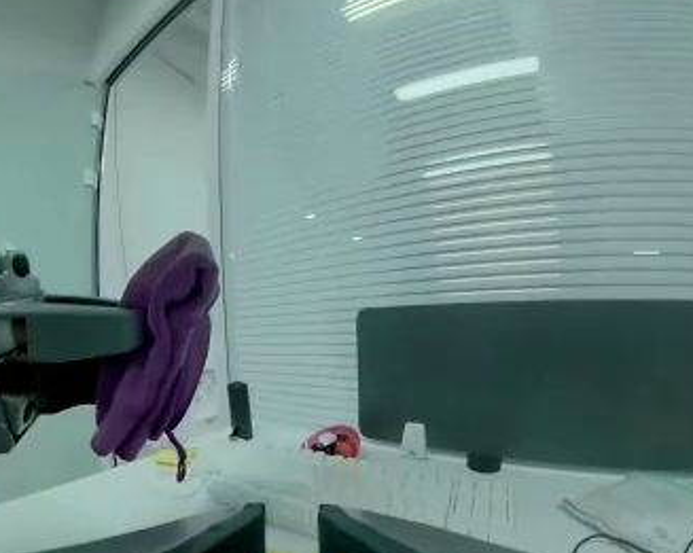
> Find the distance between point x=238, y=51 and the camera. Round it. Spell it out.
eighty-eight centimetres
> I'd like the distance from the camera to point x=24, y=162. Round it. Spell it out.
one hundred three centimetres
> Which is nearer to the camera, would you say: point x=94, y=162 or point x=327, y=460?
point x=327, y=460
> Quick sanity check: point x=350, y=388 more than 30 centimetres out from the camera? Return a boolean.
true
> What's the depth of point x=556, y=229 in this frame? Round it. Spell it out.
fifty centimetres
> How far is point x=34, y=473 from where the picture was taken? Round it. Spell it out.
seventy-seven centimetres
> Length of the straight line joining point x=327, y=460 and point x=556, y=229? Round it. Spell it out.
fifty centimetres
